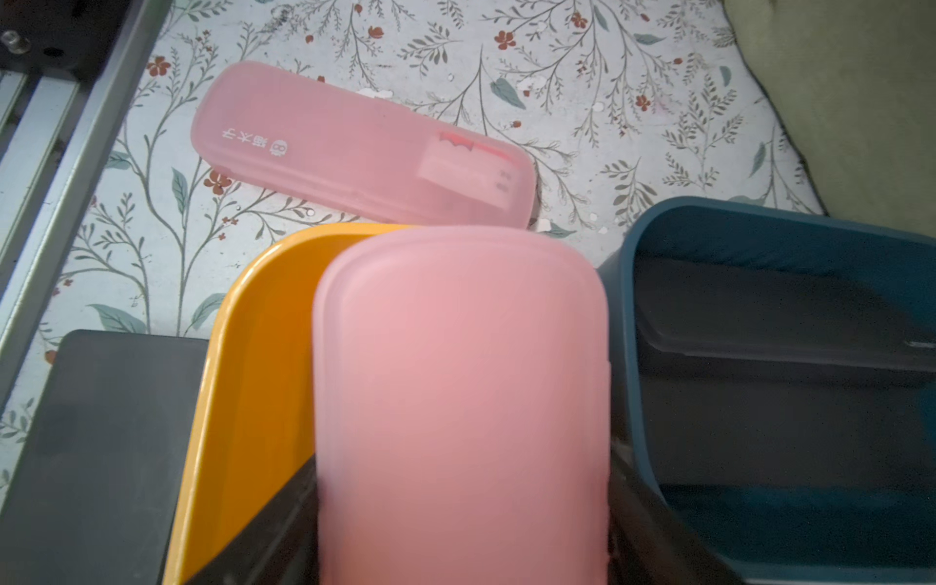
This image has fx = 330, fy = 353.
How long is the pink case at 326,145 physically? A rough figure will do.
Approximately 22 centimetres.
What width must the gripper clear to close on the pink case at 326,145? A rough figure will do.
Approximately 8 centimetres.
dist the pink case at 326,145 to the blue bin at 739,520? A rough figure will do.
Approximately 31 centimetres.
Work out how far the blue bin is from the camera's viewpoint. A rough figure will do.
Approximately 17 centimetres.
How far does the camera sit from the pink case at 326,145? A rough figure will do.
Approximately 21 centimetres.
